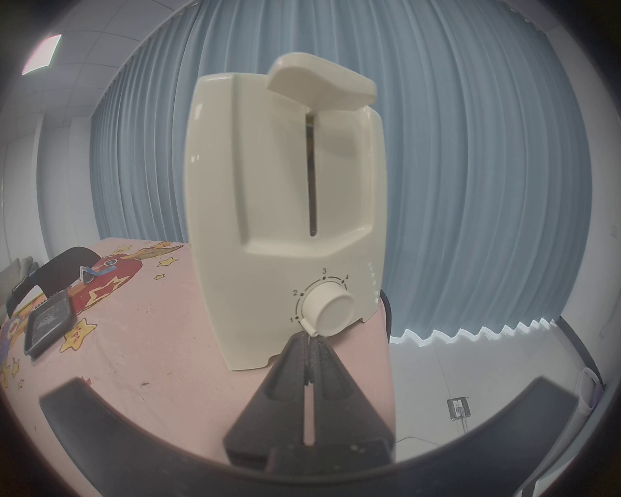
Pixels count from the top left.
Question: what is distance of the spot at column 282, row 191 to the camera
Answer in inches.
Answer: Close to 2.9 in.

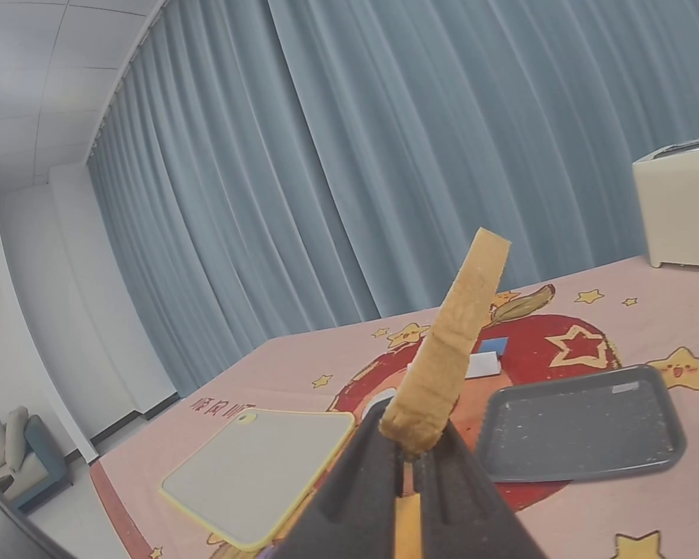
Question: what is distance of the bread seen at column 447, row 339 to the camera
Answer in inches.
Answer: Close to 2.8 in.

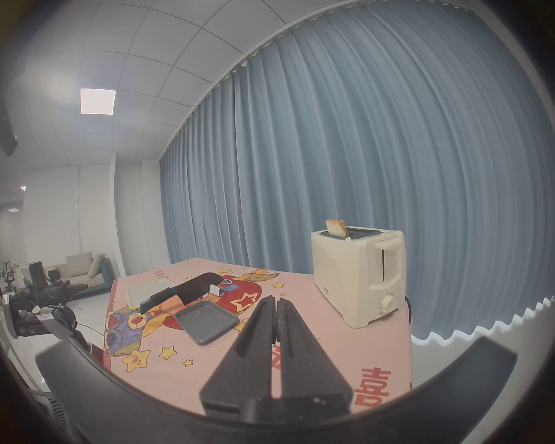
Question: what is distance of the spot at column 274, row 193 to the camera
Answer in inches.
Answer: Close to 47.6 in.

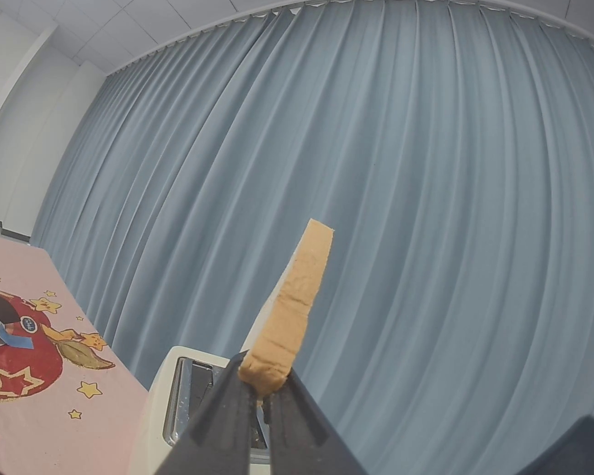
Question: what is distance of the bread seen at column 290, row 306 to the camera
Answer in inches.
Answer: Close to 3.0 in.

